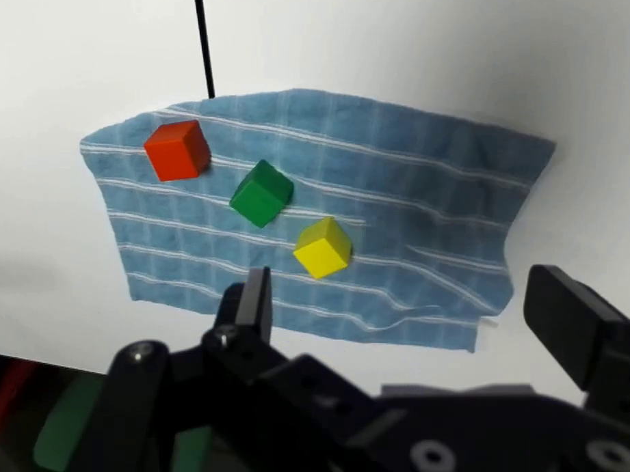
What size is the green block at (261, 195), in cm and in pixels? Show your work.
Actual size ~ 6.6 cm
Endpoints: (245, 216), (280, 173)
Size in the image = sqrt((280 - 245)**2 + (216 - 173)**2) = 55 px
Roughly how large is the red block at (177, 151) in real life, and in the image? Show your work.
Actual size ~ 6.7 cm
Endpoints: (151, 163), (205, 140)
Size in the image = sqrt((205 - 151)**2 + (163 - 140)**2) = 59 px
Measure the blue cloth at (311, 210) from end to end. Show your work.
Actual size ~ 53.1 cm
Endpoints: (90, 168), (504, 247)
Size in the image = sqrt((504 - 90)**2 + (247 - 168)**2) = 421 px
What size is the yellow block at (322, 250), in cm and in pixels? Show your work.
Actual size ~ 6.5 cm
Endpoints: (303, 265), (344, 233)
Size in the image = sqrt((344 - 303)**2 + (265 - 233)**2) = 52 px
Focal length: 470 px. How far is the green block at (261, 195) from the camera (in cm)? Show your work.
Depth = focal length * actual size / size in the image = 470 * 6.6 / 55 = 56.4 cm
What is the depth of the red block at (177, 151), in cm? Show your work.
Depth = focal length * actual size / size in the image = 470 * 6.7 / 59 = 53.4 cm
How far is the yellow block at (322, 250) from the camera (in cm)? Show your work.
Depth = focal length * actual size / size in the image = 470 * 6.5 / 52 = 58.8 cm
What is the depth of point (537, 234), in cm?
54.5
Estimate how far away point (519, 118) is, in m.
0.474
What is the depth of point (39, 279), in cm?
79.9
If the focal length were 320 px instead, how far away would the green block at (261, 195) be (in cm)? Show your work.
Depth = focal length * actual size / size in the image = 320 * 6.6 / 55 = 38.4 cm
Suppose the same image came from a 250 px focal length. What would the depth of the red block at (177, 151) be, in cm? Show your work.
Depth = focal length * actual size / size in the image = 250 * 6.7 / 59 = 28.4 cm
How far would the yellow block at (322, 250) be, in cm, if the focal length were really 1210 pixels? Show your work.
Depth = focal length * actual size / size in the image = 1210 * 6.5 / 52 = 151.2 cm
